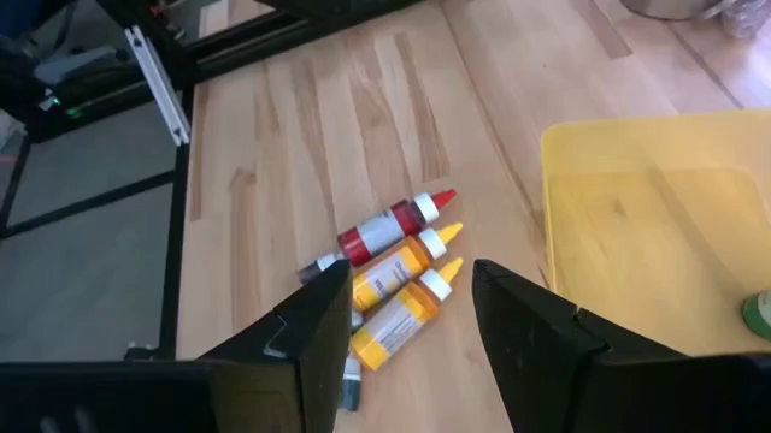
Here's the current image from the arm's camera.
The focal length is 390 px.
Calculate the end-effector-frame translation, excluding approach, that aligns the gripper with the yellow-orange bottle located at [394, 324]. Answer in centimetres. Reply in plain English.
Needs 0.2 cm left and 14.0 cm down to point at the yellow-orange bottle located at [394, 324].
how much further does the gripper need to advance to be level with the red bottle located at [398, 223]
Answer in centimetres. Tell me briefly.
The red bottle located at [398, 223] is 23.7 cm ahead.
The yellow-orange bottle located at [394, 324] — how far ahead of the fingertips along the approach axis, in centimetres? Tell me briefly.
Looks like 17.0 cm.
